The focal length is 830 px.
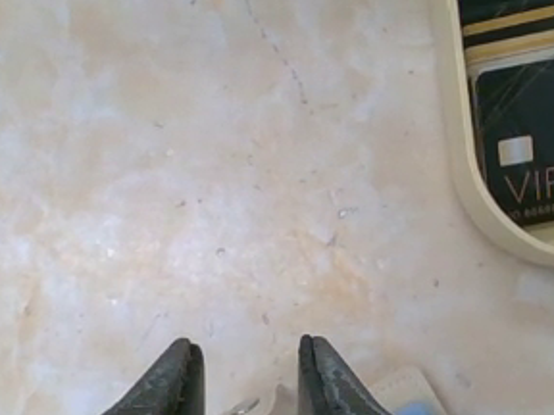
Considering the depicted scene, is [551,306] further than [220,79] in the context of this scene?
No

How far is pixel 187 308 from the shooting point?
29.5 cm

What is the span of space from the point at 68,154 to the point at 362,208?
11.0 centimetres

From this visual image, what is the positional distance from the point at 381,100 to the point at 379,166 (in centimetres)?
2.4

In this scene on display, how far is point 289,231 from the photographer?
0.976 feet

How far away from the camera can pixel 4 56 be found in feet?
1.033

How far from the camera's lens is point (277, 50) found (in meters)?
0.308

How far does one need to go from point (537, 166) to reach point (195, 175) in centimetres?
11.9

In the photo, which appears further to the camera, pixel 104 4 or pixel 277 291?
pixel 104 4

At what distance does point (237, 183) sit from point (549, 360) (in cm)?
12.5

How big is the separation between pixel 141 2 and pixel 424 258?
14.1 cm

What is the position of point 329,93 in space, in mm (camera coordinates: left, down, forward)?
(-19, -41, 304)

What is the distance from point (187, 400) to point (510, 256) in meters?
0.193

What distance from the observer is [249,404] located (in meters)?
0.289

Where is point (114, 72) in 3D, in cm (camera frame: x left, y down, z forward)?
(6.0, -5.0, 31.1)

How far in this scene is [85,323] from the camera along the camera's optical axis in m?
0.297

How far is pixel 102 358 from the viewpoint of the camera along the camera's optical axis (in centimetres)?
29.5

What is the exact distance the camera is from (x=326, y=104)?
0.304 m

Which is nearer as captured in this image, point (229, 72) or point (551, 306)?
point (551, 306)

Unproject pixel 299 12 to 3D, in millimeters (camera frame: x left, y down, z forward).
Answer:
(-8, -72, 310)

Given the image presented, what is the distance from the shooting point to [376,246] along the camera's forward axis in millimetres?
295
